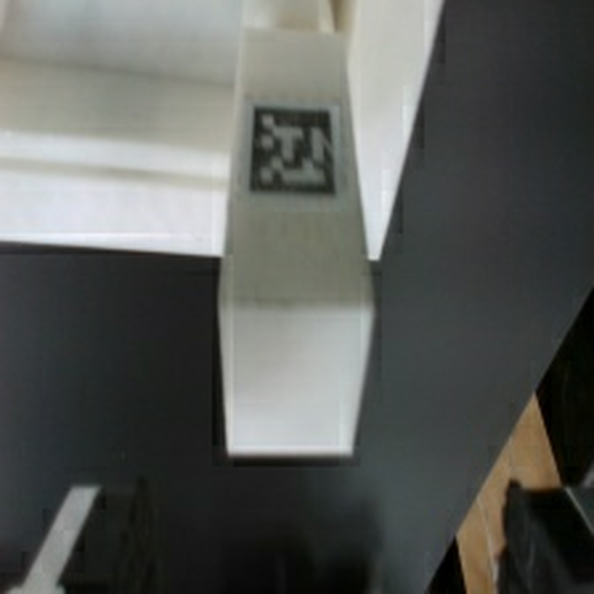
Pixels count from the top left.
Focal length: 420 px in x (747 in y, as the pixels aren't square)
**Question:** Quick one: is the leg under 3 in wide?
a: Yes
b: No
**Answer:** a

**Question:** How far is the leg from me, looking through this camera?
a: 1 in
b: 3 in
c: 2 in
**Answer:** b

